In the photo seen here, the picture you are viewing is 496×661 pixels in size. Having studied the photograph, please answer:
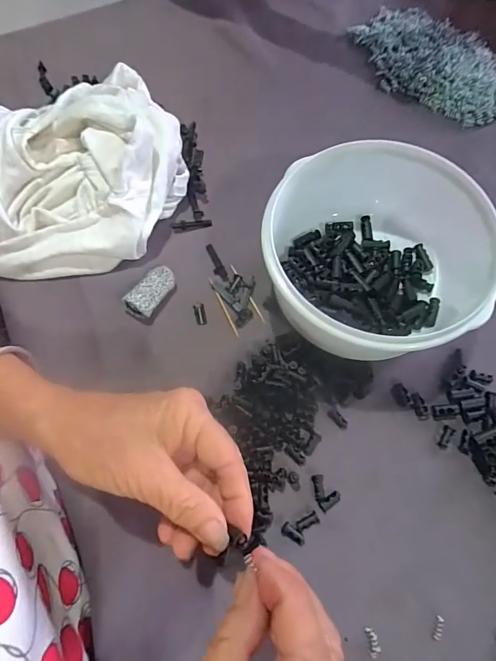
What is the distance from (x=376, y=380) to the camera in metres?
0.305

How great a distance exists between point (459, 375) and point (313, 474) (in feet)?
0.447

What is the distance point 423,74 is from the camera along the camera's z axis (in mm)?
402

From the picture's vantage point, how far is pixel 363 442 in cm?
29.5

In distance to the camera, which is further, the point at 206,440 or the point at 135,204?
the point at 135,204

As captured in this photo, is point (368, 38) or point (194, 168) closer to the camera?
point (194, 168)

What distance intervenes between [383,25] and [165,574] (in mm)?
570

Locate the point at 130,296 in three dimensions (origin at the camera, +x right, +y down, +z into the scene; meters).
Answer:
(-0.095, -0.027, 0.318)

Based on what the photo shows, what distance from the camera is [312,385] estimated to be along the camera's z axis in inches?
11.65

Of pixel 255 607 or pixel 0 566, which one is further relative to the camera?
pixel 0 566

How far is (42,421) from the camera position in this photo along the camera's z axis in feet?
0.675

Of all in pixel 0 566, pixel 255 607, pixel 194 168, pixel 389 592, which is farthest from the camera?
pixel 194 168

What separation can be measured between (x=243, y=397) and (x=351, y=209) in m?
0.187

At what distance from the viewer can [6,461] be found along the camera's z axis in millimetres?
230

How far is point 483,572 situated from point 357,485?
0.314 feet

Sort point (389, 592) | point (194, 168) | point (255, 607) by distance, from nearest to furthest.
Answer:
point (255, 607) → point (389, 592) → point (194, 168)

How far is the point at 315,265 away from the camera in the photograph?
0.326 meters

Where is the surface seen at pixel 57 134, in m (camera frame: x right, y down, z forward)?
(-0.166, -0.170, 0.346)

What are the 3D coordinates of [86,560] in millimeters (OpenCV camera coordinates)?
(-111, 159, 268)

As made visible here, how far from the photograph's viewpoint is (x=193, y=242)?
1.167 ft

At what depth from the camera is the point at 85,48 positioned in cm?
43.0

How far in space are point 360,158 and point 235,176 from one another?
13.3cm

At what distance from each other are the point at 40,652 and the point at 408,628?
218mm
